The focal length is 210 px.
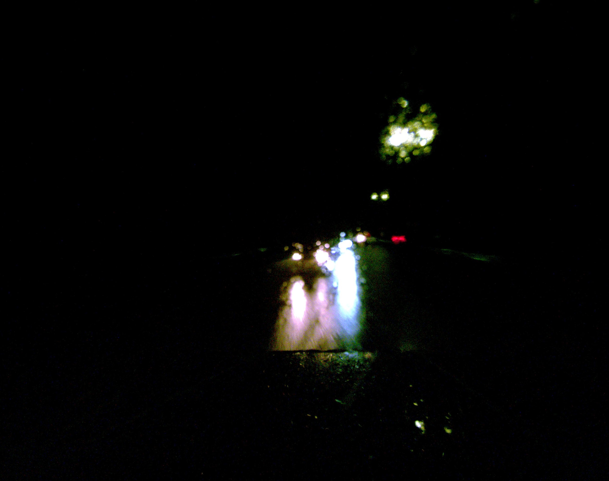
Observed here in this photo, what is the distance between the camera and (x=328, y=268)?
10105 mm

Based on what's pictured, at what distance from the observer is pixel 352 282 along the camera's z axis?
774 cm

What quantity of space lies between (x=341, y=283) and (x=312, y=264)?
7.06 feet

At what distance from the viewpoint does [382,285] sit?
6.98 meters

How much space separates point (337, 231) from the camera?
65.3m

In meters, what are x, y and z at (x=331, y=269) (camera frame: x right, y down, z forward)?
(1.29, 1.35, 10.80)

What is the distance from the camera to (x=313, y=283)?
988cm

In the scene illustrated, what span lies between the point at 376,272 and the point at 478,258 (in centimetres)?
366

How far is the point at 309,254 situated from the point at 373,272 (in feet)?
9.86

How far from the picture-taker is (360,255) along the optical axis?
1842 centimetres

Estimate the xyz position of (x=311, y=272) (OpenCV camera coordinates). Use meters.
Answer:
(0.28, 1.36, 9.97)

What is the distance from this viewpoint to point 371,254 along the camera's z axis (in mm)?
18503

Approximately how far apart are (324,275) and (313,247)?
1445 mm

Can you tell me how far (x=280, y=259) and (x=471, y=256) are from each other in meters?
12.4

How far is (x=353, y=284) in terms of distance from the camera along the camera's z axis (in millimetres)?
7405

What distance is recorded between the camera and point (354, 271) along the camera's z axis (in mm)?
10158

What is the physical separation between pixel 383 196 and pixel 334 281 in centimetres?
4364

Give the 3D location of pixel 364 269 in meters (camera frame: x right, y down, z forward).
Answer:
(2.82, 1.30, 10.26)
